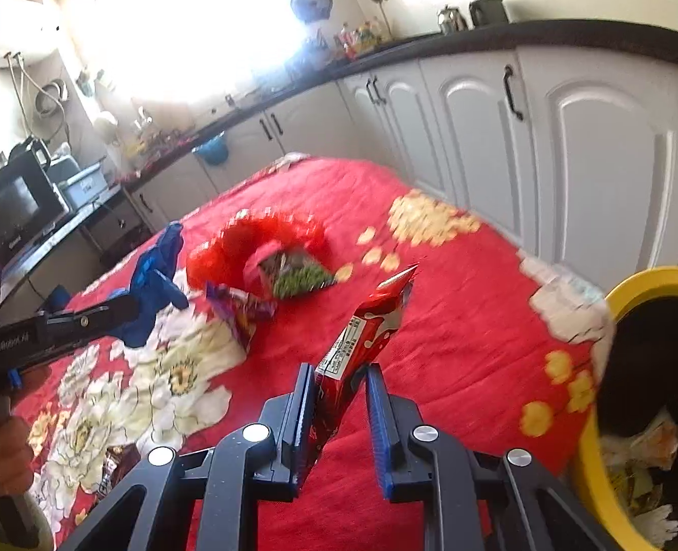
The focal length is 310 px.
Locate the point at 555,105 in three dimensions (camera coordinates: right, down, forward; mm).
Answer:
(406, -330, 418)

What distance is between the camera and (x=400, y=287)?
0.406ft

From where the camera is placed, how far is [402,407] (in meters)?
0.092

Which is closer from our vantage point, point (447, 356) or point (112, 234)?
point (447, 356)

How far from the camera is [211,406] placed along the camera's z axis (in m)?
0.193

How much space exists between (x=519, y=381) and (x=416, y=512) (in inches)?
3.17

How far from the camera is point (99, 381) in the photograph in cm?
26.6

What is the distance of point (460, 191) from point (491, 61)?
1.691ft

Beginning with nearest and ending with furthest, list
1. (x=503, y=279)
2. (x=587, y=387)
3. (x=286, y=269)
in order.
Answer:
(x=587, y=387) → (x=503, y=279) → (x=286, y=269)

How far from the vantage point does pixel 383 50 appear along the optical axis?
37.89 inches

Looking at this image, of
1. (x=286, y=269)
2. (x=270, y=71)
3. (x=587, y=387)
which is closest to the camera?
(x=587, y=387)

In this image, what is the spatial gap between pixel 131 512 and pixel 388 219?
0.275m

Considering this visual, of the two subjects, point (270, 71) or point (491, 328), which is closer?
point (491, 328)

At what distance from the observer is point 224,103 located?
177.1 cm

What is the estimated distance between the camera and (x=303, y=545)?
105mm

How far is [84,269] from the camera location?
125.0 centimetres

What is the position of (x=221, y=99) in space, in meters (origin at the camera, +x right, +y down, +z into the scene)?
(-0.780, -1.194, 1.748)

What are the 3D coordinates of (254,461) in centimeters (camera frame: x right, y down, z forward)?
(-2.2, 4.8, 6.8)

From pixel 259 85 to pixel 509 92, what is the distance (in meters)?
1.778

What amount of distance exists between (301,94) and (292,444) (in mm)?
1691

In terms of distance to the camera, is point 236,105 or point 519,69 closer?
point 519,69

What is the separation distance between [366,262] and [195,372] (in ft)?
0.549

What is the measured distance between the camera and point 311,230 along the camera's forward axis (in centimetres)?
28.5
